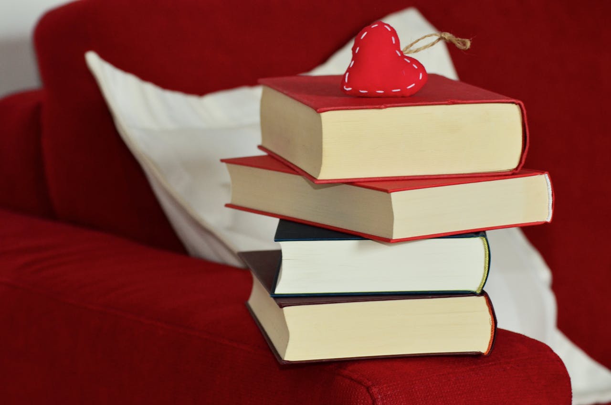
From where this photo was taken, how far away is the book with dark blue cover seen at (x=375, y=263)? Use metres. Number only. 0.674
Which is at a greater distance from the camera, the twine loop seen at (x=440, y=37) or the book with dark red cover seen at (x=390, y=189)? twine loop
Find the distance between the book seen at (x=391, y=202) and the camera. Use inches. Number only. 25.5
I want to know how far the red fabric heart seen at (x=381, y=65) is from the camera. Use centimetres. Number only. 70.4
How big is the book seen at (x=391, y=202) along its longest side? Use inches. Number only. 8.4
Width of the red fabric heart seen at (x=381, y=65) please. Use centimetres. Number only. 5.4
